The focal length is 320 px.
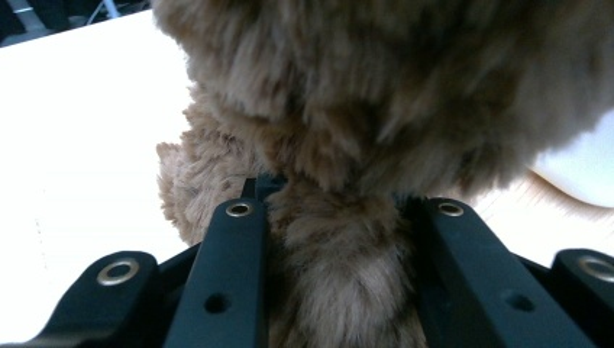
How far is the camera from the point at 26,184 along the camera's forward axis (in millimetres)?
214

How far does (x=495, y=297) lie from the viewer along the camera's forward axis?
5.2 centimetres

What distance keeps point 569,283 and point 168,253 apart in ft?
0.59

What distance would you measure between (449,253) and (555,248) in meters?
0.17

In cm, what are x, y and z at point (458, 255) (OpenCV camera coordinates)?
(3.0, 1.6, 6.2)

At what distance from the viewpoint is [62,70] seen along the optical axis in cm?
30.0

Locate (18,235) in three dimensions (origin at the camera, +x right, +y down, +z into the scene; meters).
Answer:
(-0.176, 0.037, 0.190)

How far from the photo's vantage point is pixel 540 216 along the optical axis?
0.643 ft

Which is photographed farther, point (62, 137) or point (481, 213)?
point (62, 137)

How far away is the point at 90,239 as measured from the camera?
188 mm

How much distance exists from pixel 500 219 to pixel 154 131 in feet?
0.83

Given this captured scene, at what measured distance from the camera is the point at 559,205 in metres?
0.20

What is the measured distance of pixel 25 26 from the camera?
4.798ft

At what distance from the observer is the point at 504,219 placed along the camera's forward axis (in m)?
0.20

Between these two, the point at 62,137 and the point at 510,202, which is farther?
the point at 62,137

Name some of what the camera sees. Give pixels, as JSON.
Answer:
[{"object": "bear", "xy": [362, 87]}]

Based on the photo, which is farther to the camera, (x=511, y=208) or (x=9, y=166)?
(x=9, y=166)

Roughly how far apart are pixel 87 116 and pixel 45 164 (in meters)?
0.05
